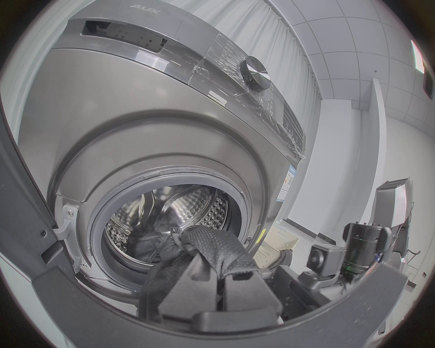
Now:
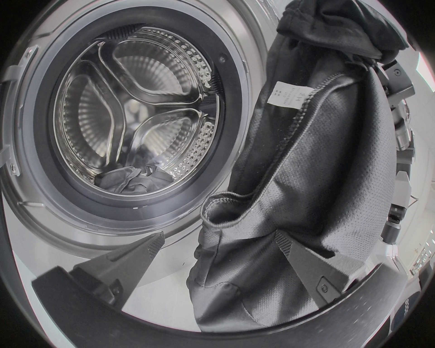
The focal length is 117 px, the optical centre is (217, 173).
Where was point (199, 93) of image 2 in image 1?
hidden
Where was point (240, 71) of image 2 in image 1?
[239, 199]
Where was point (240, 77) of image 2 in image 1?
[240, 203]
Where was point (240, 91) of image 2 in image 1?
[240, 210]
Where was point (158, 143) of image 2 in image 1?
[180, 208]
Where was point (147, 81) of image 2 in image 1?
hidden
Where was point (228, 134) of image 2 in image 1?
[233, 229]
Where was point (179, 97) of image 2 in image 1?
hidden
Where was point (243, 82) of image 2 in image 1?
[243, 204]
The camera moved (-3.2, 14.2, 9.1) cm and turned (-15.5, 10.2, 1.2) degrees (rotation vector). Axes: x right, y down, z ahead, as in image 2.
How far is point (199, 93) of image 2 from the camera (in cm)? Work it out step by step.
In image 1: hidden, so can't triangulate
Depth: about 40.8 cm
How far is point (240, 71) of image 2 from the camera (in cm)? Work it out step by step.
In image 1: (239, 199)
Lens distortion: too large to triangulate
Depth: about 14.0 cm
